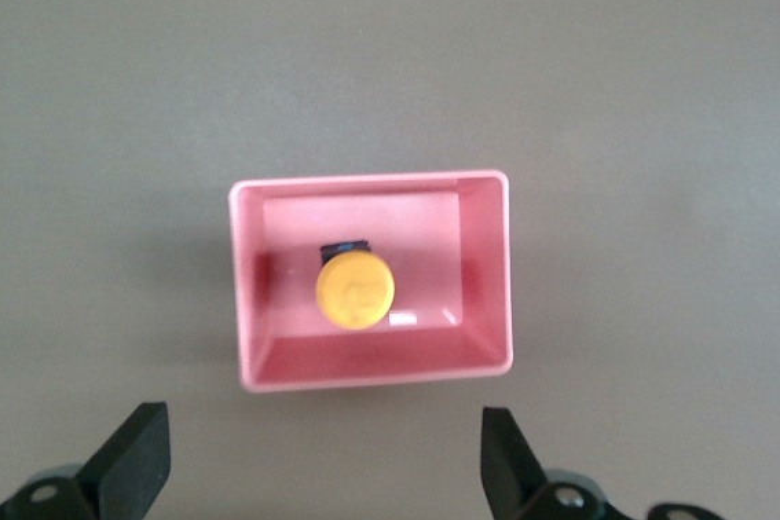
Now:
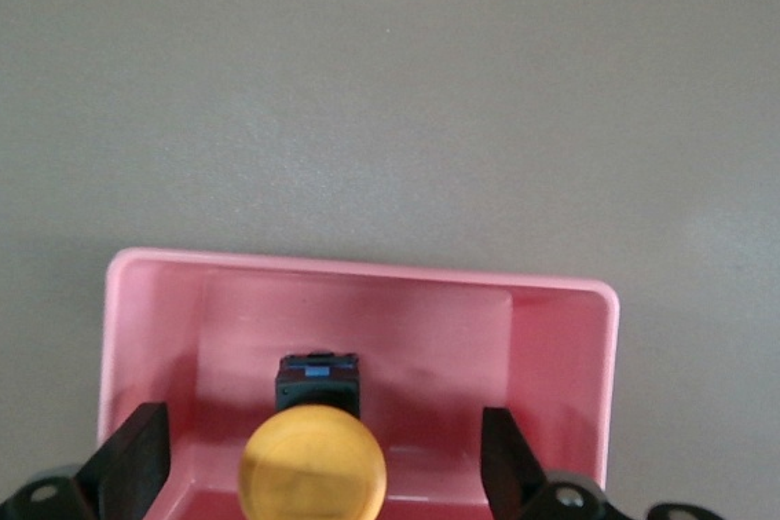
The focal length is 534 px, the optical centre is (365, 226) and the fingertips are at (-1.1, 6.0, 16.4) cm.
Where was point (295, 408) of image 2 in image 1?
[340, 255]
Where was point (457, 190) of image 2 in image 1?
[417, 131]
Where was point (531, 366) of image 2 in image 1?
[471, 233]
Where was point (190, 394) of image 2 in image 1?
[265, 277]
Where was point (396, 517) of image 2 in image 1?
[399, 333]
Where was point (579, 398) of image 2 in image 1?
[494, 241]
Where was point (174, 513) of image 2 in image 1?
[267, 347]
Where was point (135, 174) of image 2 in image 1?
[208, 143]
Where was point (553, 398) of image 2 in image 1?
[483, 248]
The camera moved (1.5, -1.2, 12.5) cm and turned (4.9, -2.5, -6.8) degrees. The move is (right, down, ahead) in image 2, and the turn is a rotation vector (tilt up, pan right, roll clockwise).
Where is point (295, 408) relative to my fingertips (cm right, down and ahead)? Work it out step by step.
In image 1: (340, 255)
Lens distortion: small
With the camera's turn undone = (340, 255) rotated by (-4.9, 2.5, 6.8) degrees = (357, 299)
Parallax in y = 299 - 408 = -109 px
Pixels from centre = 299 - 226 = 73 px
Depth = (focal length * move down - pixels from centre * move ahead) / parallax = (534 * (-1.2) - 73 * 12.5) / (-109) = (-640.8 - 912.5) / (-109) = -1553.3 / (-109) = 14.3 cm
Right of the camera = (x - centre x) * depth / focal length = (295 - 365) * 14.3 / 534 = -1.9 cm
Down from the camera = (y - centre y) * depth / focal length = (408 - 226) * 14.3 / 534 = 4.9 cm
Offset = (right, down, depth) - fingertips = (-1.9, 4.9, 14.3) - (-1.1, 6.0, 16.4) = (-0.8, -1.1, -2.1) cm
Between the fingers? maybe
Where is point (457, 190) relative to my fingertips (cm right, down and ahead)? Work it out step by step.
In image 1: (417, 131)
Lens distortion: small
With the camera's turn undone = (417, 131) rotated by (-4.9, 2.5, 6.8) degrees = (448, 185)
Parallax in x = 448 - 457 = -9 px, too small to triangulate
Depth ≈ 22.0 cm
Right of the camera = (x - centre x) * depth / focal length = (457 - 365) * 22.0 / 534 = 3.8 cm
Down from the camera = (y - centre y) * depth / focal length = (190 - 226) * 22.0 / 534 = -1.5 cm
Offset = (right, down, depth) - fingertips = (3.8, -1.5, 22.0) - (-1.1, 6.0, 16.4) = (4.9, -7.5, 5.6) cm
Between the fingers? no
